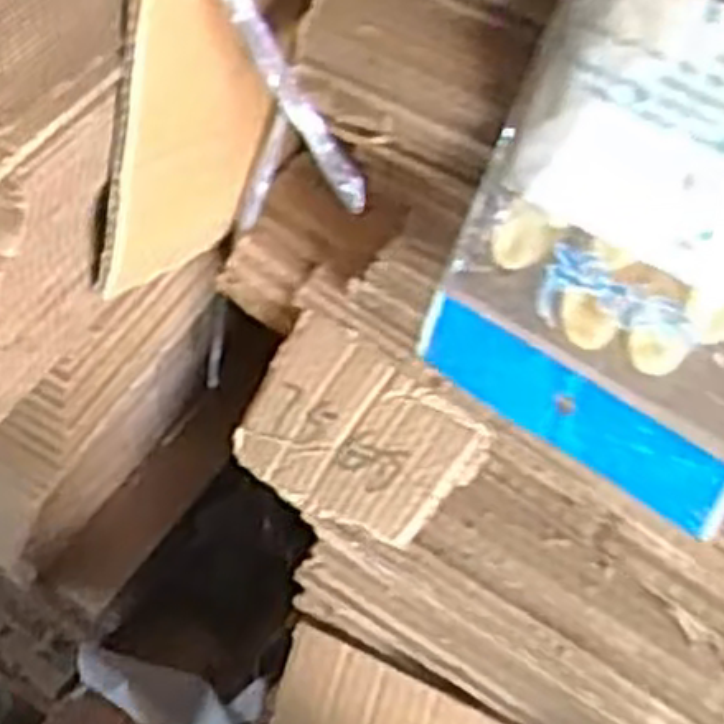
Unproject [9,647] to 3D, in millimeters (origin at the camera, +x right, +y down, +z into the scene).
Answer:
(-223, 180, 748)

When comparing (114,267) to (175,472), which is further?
(175,472)

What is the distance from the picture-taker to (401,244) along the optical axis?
0.549 metres

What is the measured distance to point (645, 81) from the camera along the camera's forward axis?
41.1cm

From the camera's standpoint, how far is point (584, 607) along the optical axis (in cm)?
53.3

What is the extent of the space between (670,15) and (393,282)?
0.190 m

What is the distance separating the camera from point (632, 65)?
0.414m

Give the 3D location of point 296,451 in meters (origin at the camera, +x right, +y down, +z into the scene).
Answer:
(-0.033, 0.045, 0.597)

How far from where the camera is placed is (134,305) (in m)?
0.642

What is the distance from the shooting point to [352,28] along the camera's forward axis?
20.19 inches

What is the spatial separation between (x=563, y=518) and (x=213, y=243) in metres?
0.244

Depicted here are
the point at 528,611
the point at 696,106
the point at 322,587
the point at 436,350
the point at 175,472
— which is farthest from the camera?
the point at 175,472

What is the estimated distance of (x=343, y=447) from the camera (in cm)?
58.7

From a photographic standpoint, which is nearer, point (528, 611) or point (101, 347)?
point (528, 611)

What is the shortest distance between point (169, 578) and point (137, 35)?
14.46 inches

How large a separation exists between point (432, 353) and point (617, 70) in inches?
5.32

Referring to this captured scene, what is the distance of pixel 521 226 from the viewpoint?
456mm

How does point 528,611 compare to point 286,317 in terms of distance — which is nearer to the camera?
point 528,611

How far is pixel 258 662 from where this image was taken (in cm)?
71.8

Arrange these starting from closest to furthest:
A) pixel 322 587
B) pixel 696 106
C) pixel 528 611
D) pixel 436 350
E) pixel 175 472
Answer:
1. pixel 696 106
2. pixel 436 350
3. pixel 528 611
4. pixel 322 587
5. pixel 175 472

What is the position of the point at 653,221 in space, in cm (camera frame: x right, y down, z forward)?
(10.0, -4.8, 41.7)

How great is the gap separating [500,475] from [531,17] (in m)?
0.208

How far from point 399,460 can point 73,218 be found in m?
0.193
